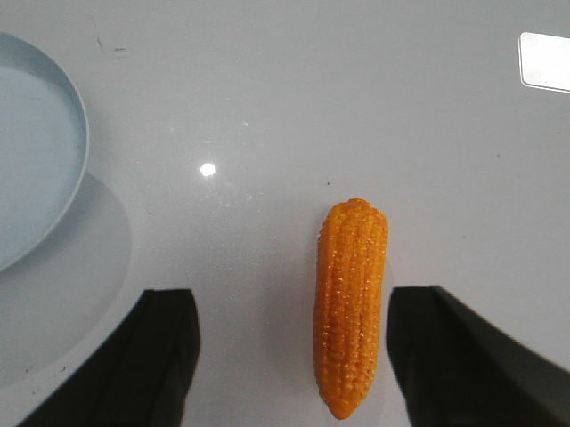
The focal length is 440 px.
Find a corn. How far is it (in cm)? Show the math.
Position in the image: (353, 239)
Edge pixels: (314, 305), (379, 311)
Size in the image = √((379 − 314)² + (311 − 305)²) = 65 px
Real size ≈ 4.0 cm
Depth = focal length × real size ÷ size in the image = 440 × 4.0 ÷ 65 = 27.1 cm
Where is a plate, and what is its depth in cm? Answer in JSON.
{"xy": [44, 133], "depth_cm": 37.0}
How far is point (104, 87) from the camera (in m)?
0.39
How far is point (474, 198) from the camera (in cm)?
34.9
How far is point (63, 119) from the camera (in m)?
0.38
